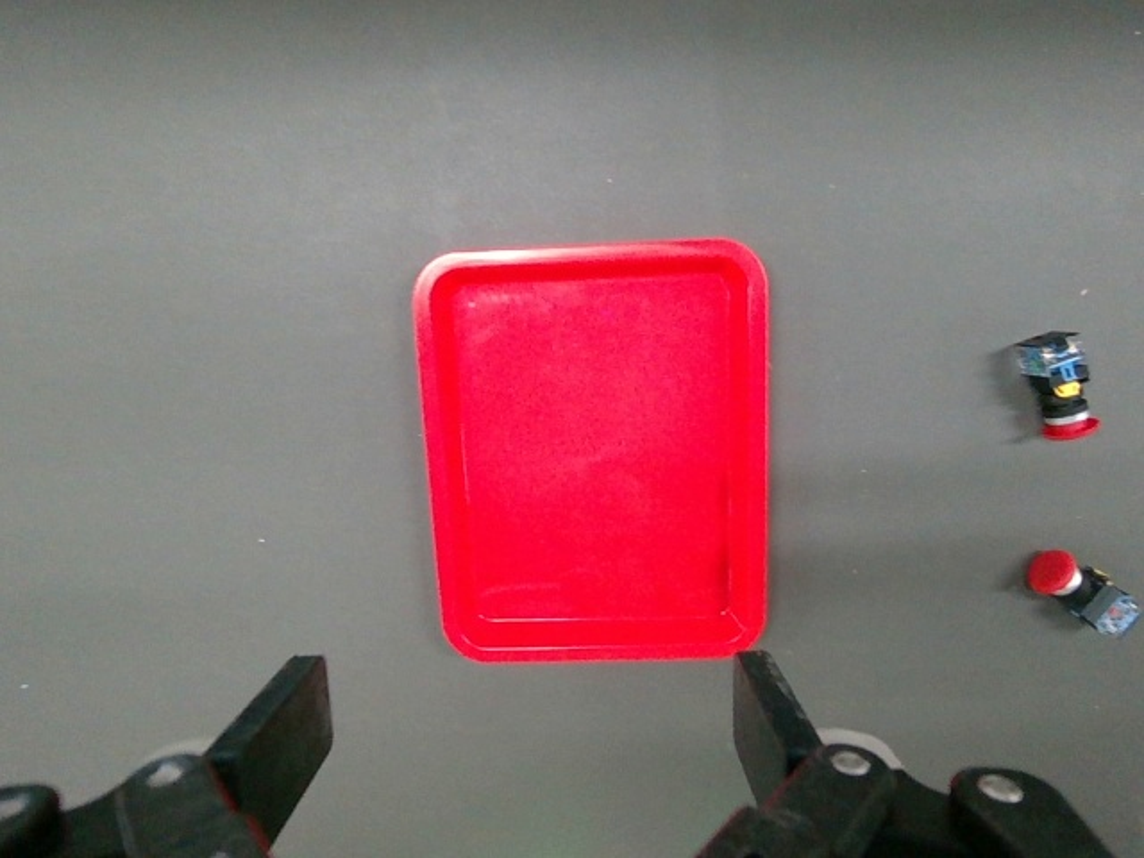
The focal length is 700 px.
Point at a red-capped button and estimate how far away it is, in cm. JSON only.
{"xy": [1055, 567], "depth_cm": 54.5}
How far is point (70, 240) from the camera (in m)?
0.550
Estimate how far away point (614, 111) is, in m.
0.515
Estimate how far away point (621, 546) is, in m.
0.574
